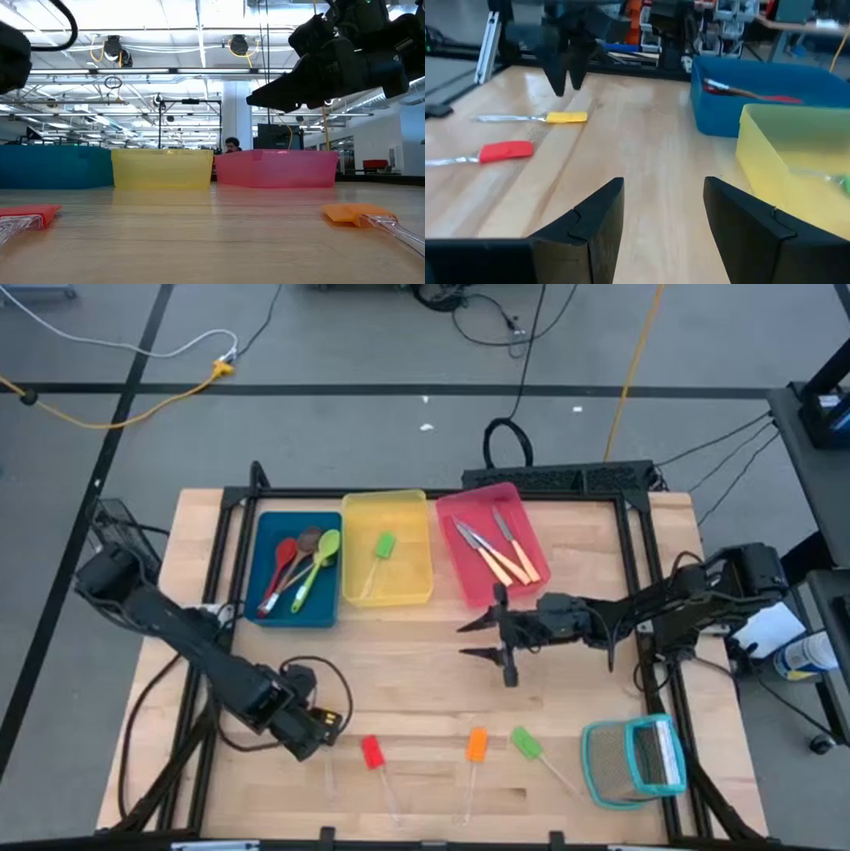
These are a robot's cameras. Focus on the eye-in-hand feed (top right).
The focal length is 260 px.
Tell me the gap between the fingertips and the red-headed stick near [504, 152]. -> 266mm
